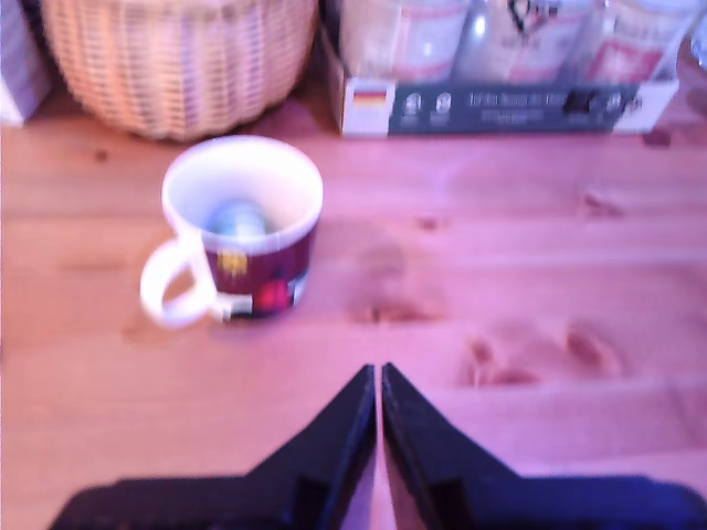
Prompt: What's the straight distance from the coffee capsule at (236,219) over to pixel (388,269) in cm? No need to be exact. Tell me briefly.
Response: Approximately 11 centimeters.

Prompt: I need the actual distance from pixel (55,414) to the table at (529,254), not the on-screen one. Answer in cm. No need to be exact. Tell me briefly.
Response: Just about 31 centimeters.

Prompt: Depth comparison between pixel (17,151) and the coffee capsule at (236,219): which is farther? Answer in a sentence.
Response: That's pixel (17,151).

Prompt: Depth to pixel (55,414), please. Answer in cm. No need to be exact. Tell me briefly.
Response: 26 centimeters or so.

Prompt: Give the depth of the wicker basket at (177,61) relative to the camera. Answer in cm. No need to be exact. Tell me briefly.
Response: About 34 centimeters.

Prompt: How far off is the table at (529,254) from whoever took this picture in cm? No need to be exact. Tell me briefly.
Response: Looks like 37 centimeters.

